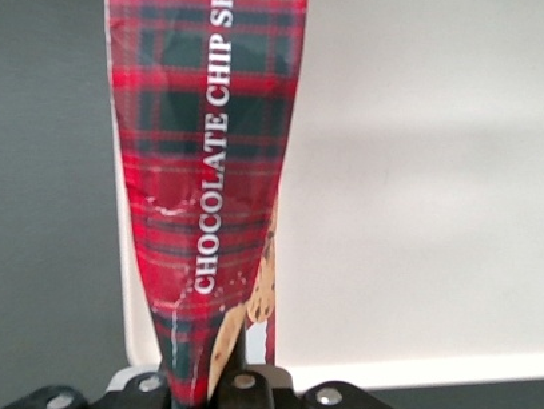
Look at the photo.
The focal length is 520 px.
**Question:** Determine whether the point at column 62, row 389 is located at a distance greater than 7 inches from the camera. Reply YES or NO.
**Answer:** NO

**Question:** how far away is the point at column 247, row 239 from the pale pinkish-white tray near column 479, row 137
**Answer:** Around 9.1 inches, point to point.

**Question:** What distance separates the pale pinkish-white tray near column 479, row 137 from the camera?
**Answer:** Somewhere near 11.7 inches.

**Question:** Say the depth of the point at column 531, row 76.
**Answer:** 11.5 inches, roughly.

**Question:** Distance of the point at column 213, row 394 from the lens?
**Answer:** That's 4.5 inches.

**Question:** What's the z-distance of the point at column 532, row 163 from the camera?
**Answer:** Close to 12.0 inches.

